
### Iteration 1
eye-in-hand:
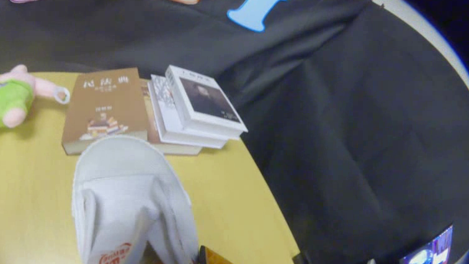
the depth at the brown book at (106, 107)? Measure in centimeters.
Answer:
approximately 36.7 centimeters
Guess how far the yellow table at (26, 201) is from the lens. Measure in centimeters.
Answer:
approximately 17.7 centimeters

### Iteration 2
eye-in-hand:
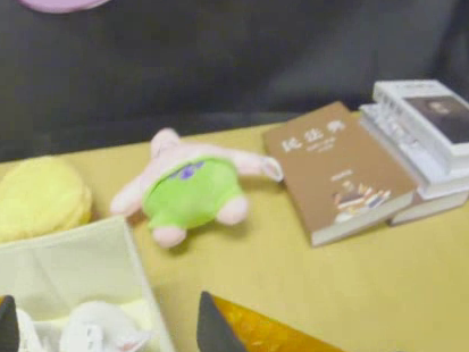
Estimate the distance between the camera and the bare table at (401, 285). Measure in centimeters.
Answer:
approximately 46.0 centimeters
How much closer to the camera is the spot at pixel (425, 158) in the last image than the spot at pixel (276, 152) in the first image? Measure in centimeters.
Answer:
39.5 centimeters
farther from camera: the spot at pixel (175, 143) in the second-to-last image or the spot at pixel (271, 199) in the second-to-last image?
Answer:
the spot at pixel (271, 199) in the second-to-last image
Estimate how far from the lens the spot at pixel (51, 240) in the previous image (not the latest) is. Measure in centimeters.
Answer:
approximately 16.5 centimeters
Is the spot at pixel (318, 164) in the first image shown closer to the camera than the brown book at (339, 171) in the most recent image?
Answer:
no
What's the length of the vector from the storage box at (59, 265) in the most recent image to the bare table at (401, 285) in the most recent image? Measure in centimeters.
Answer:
approximately 43.6 centimeters
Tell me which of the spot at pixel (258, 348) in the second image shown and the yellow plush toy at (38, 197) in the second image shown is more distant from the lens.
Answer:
the yellow plush toy at (38, 197) in the second image shown
